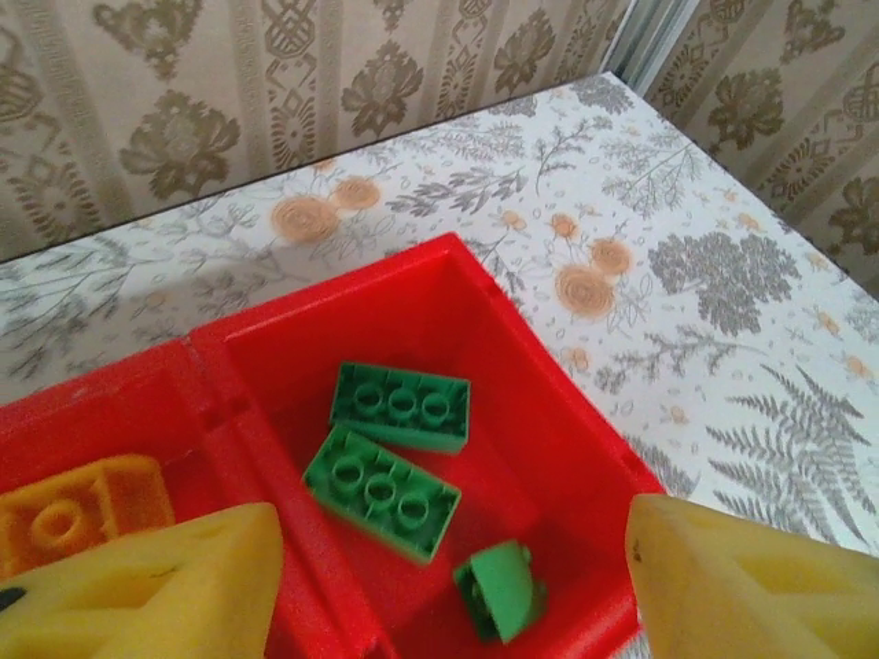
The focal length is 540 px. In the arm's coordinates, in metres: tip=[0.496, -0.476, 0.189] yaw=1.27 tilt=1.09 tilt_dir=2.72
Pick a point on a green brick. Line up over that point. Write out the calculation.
Green brick: at (401, 504)
Going straight down, the gripper lands at: (369, 631)
Gap right in the picture ≈ 0.008 m
Gap up in the picture ≈ 0.045 m
Picture right, in the arm's axes = (cos(yaw), sin(yaw)) = (cos(1.27), sin(1.27)) = (0.296, 0.955)
Picture up, in the arm's axes = (-sin(yaw), cos(yaw)) = (-0.955, 0.296)
Move = gap right × picture right + gap up × picture up = 0.008 × (0.296, 0.955) + 0.045 × (-0.955, 0.296) = (-0.041, 0.021) m
New position = tip + move = (0.496, -0.476) + (-0.041, 0.021) = (0.455, -0.455) m
Distance to move = √((-0.041)² + 0.021²) = 0.046 m
Lined up already (within 0.02 m)? 0.046 ≥ 0.02, so no
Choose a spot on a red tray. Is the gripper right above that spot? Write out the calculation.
Red tray: at (230, 405)
Going straight down, the gripper lands at: (369, 631)
Gap right in the picture ≈ -0.059 m
Gap up in the picture ≈ 0.057 m
Picture right, in the arm's axes = (cos(yaw), sin(yaw)) = (cos(1.27), sin(1.27)) = (0.296, 0.955)
Picture up, in the arm's axes = (-sin(yaw), cos(yaw)) = (-0.955, 0.296)
Move = gap right × picture right + gap up × picture up = -0.059 × (0.296, 0.955) + 0.057 × (-0.955, 0.296) = (-0.072, -0.039) m
New position = tip + move = (0.496, -0.476) + (-0.072, -0.039) = (0.424, -0.515) m
Distance to move = √((-0.072)² + (-0.039)²) = 0.082 m
Lined up (within 0.02 m)? 0.082 ≥ 0.02, so no
